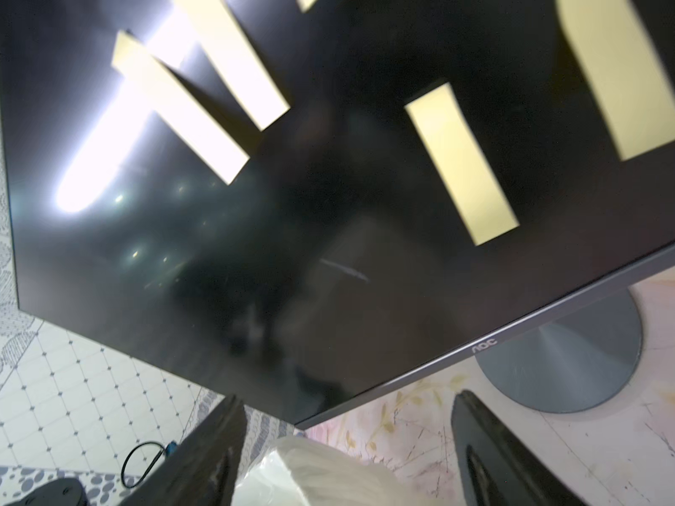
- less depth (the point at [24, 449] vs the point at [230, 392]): point at [230, 392]
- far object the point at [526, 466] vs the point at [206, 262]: point at [206, 262]
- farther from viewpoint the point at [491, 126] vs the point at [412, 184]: point at [412, 184]
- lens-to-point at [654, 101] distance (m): 0.105
